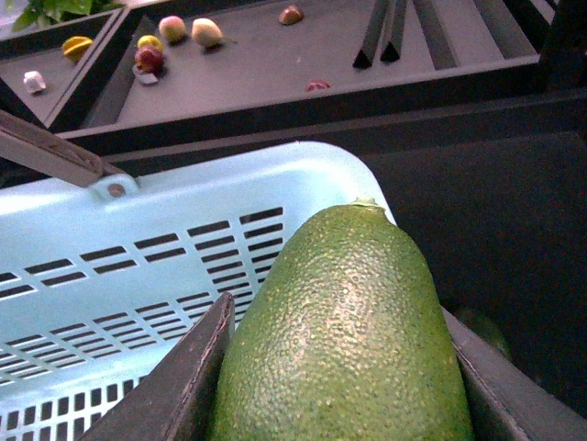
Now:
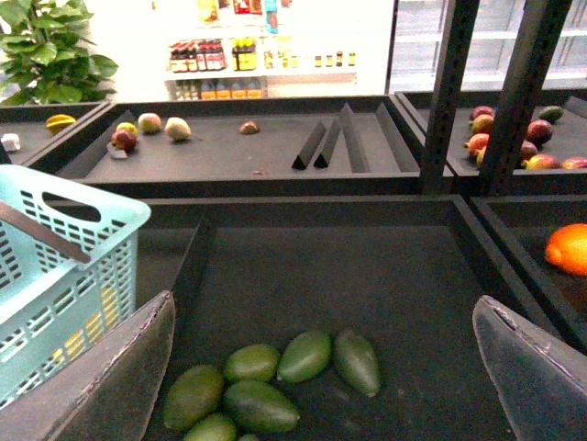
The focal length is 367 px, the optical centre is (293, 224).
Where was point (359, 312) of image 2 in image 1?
[473, 274]
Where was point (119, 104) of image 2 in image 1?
[133, 9]
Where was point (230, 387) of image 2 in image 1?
hidden
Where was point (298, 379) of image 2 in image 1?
hidden
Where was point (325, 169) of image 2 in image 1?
[396, 63]
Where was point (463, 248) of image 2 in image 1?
out of view
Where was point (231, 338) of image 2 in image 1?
hidden
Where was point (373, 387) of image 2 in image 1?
hidden
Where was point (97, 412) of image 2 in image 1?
on the gripper
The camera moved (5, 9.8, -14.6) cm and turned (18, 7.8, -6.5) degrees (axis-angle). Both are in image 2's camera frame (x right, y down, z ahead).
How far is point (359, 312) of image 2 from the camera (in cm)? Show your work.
Match in image 1: (473, 274)
Lens distortion: small
Without the rotation = (473, 274) rotated by (-18, -7.8, 6.5) degrees = (416, 413)
Shift in y = 413 - 312 = 101 px
Pixels from centre = 413 - 224 = 189 px
Depth = (focal length * move down - pixels from centre * move ahead) / shift = (367 * 9.8 - 189 * (-14.6)) / 101 = (3596.6 - (-2759.4)) / 101 = 6356 / 101 = 62.9 cm
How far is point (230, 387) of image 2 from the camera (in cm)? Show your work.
Match in image 1: hidden, so can't triangulate
Estimated depth ~ 49.8 cm
